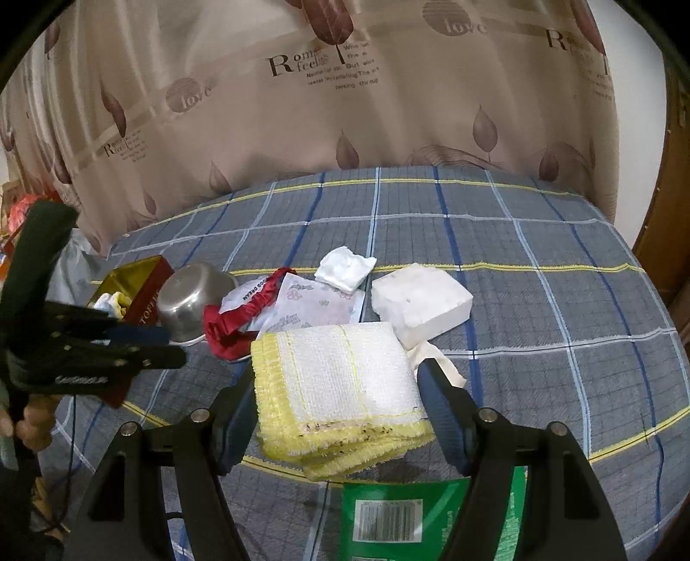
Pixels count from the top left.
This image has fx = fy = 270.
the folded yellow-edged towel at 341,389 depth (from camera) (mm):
101
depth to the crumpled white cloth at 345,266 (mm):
275
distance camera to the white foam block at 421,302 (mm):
212
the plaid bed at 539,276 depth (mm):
243
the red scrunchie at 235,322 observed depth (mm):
229
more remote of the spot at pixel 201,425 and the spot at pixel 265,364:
spot at pixel 265,364
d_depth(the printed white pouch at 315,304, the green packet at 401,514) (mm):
154
